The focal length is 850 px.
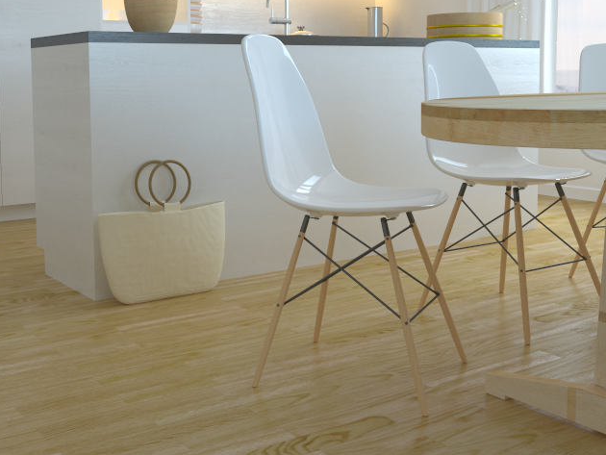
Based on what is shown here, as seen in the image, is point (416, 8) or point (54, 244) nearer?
point (54, 244)

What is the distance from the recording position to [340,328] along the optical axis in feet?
8.89

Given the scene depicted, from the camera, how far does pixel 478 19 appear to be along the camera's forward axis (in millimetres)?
4132

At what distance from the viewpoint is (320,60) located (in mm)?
3465

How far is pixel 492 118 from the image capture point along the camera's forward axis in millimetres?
1524

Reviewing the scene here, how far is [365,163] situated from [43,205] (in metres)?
1.36

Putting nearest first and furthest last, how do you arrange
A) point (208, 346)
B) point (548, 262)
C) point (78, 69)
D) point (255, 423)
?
point (255, 423), point (208, 346), point (78, 69), point (548, 262)

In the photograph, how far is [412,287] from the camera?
3230 mm

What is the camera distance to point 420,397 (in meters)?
2.04

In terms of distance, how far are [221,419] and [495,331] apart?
1044 millimetres

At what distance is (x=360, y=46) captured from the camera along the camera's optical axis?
3579 mm

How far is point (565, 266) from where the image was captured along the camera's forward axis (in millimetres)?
3565

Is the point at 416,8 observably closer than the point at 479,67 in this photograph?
No

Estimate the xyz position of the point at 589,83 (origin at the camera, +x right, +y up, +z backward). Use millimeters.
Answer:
(1094, 554, -3291)

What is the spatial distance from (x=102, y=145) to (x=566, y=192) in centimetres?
346

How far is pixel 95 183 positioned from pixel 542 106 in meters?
1.81

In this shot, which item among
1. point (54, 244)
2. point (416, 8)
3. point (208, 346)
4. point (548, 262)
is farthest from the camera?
point (416, 8)

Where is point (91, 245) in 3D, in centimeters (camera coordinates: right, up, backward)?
(-75, -7, -300)

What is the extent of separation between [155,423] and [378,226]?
1.97m

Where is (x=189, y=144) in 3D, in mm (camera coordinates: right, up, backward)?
(-426, 308, -3151)

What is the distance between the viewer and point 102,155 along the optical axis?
2.95m

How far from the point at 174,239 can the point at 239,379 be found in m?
0.87

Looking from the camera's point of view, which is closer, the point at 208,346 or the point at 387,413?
the point at 387,413
